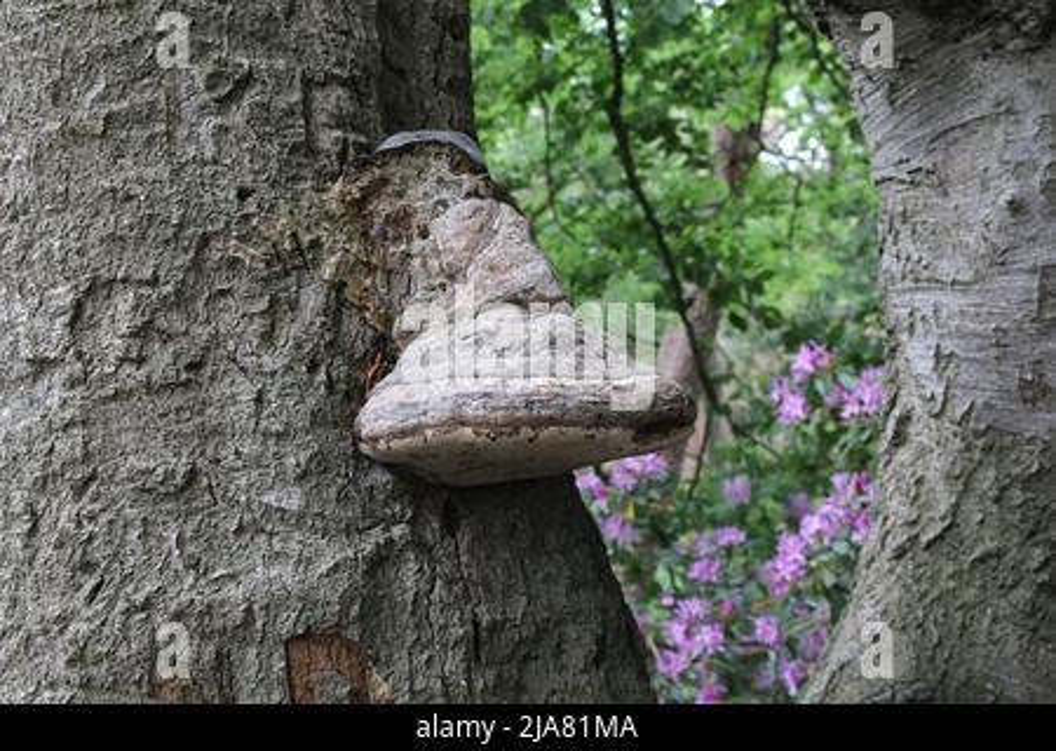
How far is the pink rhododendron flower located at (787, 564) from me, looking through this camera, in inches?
about 186.2 in
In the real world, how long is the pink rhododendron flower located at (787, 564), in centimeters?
about 14.0 cm
